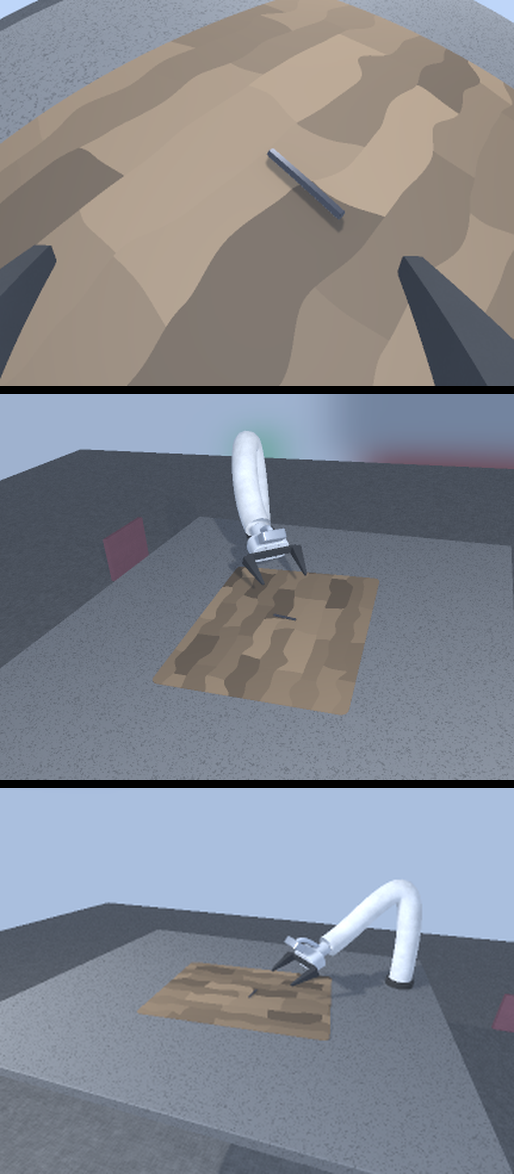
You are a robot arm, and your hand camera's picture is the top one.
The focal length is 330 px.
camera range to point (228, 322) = 0.135 metres
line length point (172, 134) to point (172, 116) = 0.019 metres
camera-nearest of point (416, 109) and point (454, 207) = Point (454, 207)
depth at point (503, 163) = 0.205 metres
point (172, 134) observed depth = 0.204 metres
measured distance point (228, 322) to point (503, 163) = 0.224 metres
